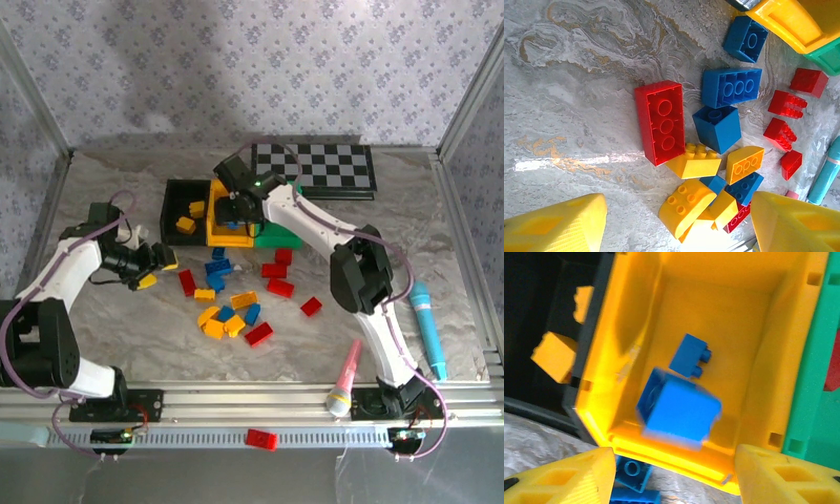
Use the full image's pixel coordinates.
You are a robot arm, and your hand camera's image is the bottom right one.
1. How far into the scene is the green container near (814,357), counting from the camera?
10.5 centimeters.
2. How far into the scene is the yellow container near (756,383), counting from the camera?
16.4 centimeters.
3. How far into the scene is the black container near (535,305), counting from the camera?
20.4 centimeters.
4. How far into the scene is the blurred blue lego near (680,409), counting from the camera?
12.0 centimeters.
